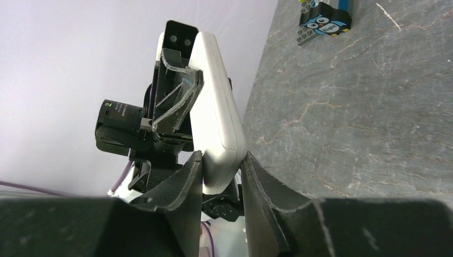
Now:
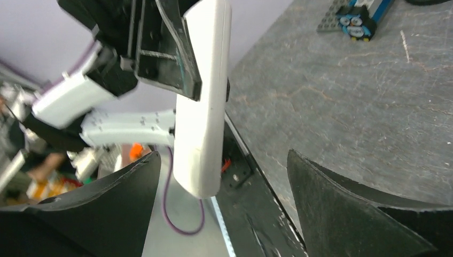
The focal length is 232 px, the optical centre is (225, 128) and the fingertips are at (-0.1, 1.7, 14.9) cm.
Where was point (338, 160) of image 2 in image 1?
[377, 174]
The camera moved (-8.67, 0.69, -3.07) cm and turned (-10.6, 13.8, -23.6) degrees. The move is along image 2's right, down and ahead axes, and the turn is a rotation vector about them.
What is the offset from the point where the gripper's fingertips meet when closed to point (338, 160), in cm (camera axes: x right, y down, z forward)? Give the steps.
Match in image 1: (377, 174)
Lens distortion: small
Corrected for the turn = (377, 174) rotated by (10.6, -13.8, 23.6) degrees = (287, 168)
Parallax in x = 287 − 338 = -51 px
Pixels from centre = 287 − 225 = 62 px
Depth = (focal length × move right − pixels from centre × move ahead) ÷ parallax = (232 × (-8.67) − 62 × (-3.07)) ÷ (-51) = (-2011.44 − (-190.34)) ÷ (-51) = -1821.1 ÷ (-51) = 35.7 cm
Right of the camera ≈ 17.7 cm
Down from the camera ≈ 4.9 cm
From the fingertips = (right, down, depth) − fingertips = (17.7, 4.9, 35.7) − (-0.1, 1.7, 14.9) = (17.8, 3.2, 20.8) cm
If I closed now, would that point be between the fingertips? no
